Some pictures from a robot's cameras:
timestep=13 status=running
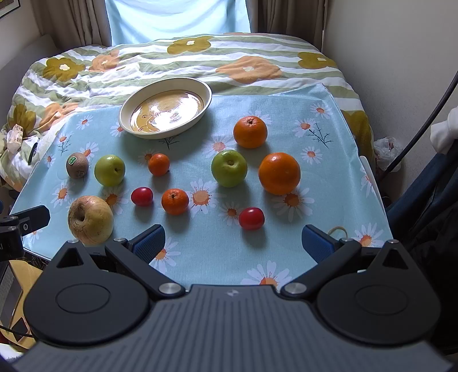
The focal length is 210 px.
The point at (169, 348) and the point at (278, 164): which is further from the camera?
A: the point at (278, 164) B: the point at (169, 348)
A

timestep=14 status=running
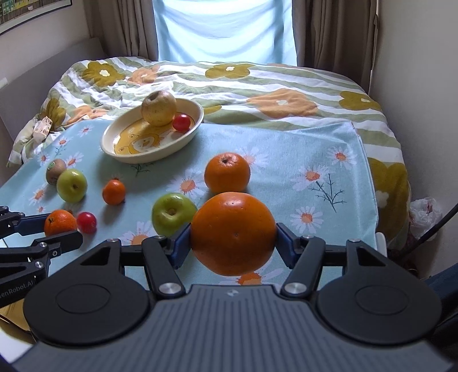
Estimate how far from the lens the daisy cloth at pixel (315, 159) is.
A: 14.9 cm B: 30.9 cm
B

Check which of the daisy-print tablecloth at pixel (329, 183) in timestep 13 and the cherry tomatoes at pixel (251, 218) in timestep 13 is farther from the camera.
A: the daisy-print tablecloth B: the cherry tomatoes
A

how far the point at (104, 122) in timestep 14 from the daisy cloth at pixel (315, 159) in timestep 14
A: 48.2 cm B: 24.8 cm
A

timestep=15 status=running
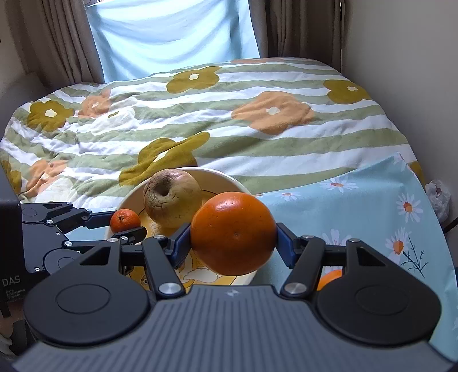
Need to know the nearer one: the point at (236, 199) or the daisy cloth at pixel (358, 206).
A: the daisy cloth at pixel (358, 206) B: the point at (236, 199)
B

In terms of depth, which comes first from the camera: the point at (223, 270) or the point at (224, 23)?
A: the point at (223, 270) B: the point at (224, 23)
A

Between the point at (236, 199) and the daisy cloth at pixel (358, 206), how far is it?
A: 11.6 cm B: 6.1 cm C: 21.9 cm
C

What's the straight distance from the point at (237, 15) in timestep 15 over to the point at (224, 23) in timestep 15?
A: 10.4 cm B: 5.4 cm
A

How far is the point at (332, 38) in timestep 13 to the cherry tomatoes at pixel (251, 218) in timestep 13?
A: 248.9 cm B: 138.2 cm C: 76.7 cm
B

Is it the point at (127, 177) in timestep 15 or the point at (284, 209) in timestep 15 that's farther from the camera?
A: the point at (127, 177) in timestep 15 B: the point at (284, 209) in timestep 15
A

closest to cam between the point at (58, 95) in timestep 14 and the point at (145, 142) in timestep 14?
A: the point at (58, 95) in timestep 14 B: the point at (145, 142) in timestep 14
B

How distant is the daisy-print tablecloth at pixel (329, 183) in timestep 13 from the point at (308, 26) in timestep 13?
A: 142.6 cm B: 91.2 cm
A

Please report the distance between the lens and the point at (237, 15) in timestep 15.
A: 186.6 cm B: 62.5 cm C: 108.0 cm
C

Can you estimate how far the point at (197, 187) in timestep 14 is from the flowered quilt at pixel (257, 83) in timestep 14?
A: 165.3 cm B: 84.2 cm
B

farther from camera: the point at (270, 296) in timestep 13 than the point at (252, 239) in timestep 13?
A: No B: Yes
A

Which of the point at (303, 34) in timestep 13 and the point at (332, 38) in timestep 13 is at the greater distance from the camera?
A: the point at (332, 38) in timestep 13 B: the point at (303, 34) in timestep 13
B

